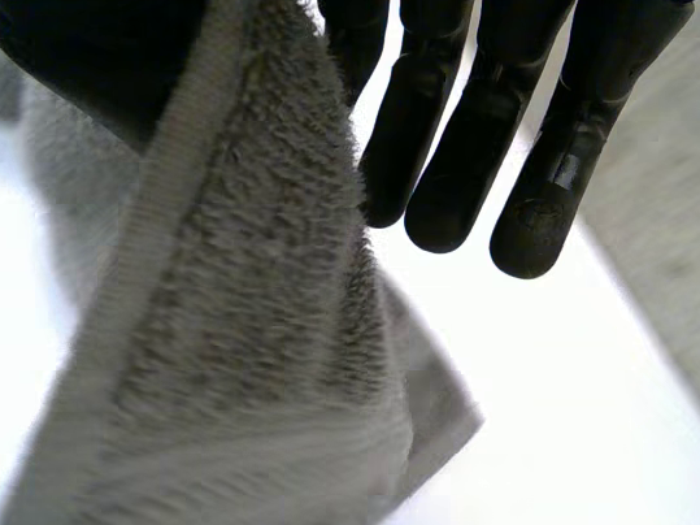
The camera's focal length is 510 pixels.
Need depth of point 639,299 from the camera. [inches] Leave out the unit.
26.5
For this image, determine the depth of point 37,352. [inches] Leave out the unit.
10.5
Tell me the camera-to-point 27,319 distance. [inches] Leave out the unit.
10.7
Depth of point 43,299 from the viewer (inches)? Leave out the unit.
11.0
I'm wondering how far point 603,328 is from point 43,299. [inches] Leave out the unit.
22.3
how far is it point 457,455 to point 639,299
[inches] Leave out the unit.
17.3
